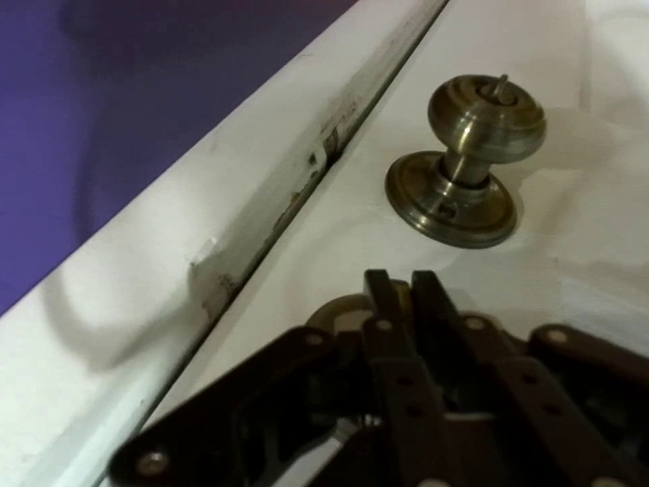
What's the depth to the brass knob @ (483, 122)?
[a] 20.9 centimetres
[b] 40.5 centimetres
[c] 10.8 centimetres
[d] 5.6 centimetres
[a]
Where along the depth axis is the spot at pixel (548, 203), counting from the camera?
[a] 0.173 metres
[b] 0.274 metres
[b]
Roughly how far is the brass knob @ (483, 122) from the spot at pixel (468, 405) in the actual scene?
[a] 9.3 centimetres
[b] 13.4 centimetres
[b]
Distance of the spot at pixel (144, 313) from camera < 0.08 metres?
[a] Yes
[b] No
[b]
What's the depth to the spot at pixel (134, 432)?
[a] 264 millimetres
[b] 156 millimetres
[b]
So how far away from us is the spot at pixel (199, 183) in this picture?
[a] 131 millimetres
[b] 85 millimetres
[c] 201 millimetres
[c]
